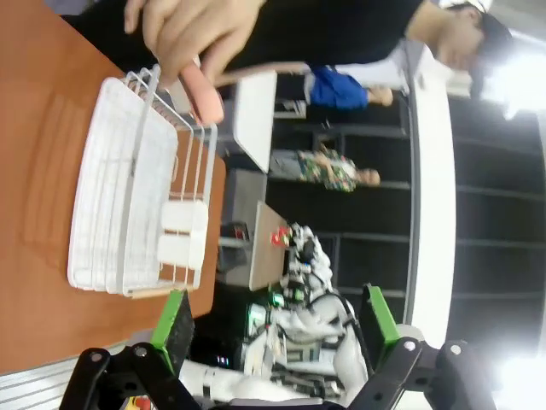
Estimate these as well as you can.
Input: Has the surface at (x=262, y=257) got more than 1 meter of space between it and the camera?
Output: yes
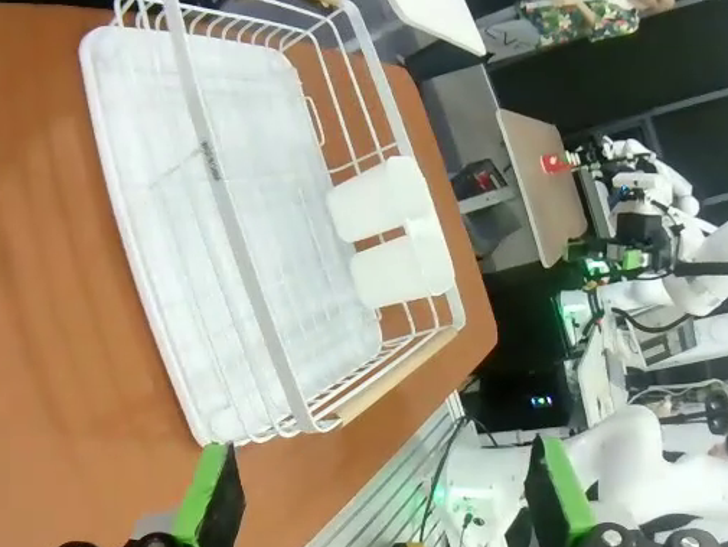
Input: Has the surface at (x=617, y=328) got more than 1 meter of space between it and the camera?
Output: yes
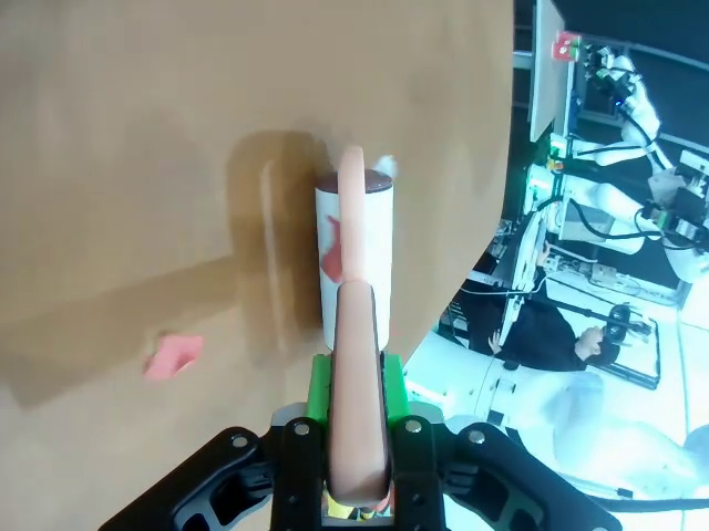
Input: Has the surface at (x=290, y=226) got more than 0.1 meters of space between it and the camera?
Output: yes
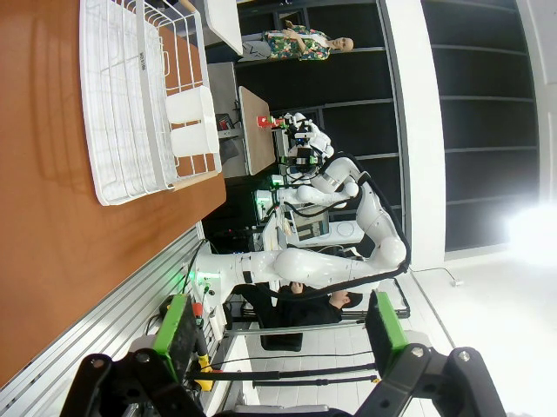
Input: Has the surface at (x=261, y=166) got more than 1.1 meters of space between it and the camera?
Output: yes
